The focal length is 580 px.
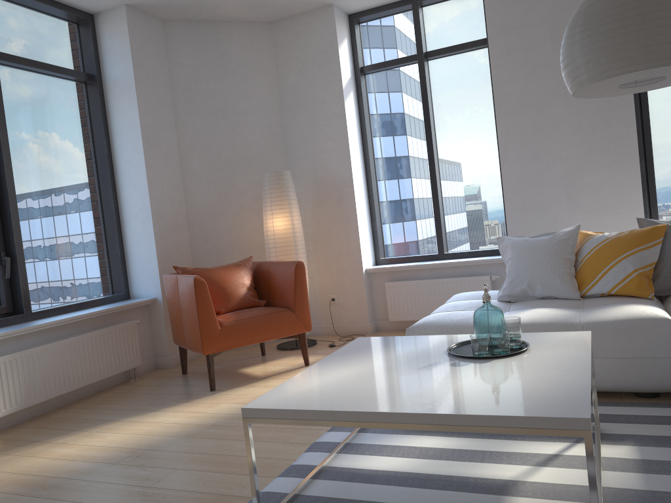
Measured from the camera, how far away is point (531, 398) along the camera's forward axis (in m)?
1.73

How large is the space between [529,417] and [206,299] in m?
2.71

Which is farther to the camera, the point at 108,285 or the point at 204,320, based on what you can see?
the point at 108,285

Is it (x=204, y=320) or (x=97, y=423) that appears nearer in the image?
(x=97, y=423)

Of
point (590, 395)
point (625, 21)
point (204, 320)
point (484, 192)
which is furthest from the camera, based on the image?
point (484, 192)

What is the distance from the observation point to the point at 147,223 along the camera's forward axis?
4.80m

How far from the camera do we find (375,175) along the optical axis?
5657 mm

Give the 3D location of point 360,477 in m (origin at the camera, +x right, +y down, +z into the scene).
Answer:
(0.10, 0.90, 2.32)

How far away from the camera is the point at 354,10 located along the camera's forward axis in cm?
543

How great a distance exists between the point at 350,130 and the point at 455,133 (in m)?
0.96

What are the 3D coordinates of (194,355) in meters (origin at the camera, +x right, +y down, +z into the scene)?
(-1.24, 0.91, 5.11)

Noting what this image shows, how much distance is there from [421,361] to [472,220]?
10.6ft

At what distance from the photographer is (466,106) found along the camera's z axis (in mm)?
5269

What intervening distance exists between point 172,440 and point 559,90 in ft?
12.2

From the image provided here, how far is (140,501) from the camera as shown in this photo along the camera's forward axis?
7.74ft

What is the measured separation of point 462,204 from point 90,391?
137 inches

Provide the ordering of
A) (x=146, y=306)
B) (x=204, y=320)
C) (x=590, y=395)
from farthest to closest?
(x=146, y=306) → (x=204, y=320) → (x=590, y=395)

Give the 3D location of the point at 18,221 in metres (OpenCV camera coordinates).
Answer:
(-2.21, -0.21, 4.05)

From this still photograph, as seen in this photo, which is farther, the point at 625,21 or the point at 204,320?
the point at 204,320

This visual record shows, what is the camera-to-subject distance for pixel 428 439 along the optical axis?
2631mm

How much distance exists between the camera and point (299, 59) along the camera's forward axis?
5.38m

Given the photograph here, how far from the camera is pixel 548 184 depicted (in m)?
4.61

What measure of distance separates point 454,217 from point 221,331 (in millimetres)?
2519
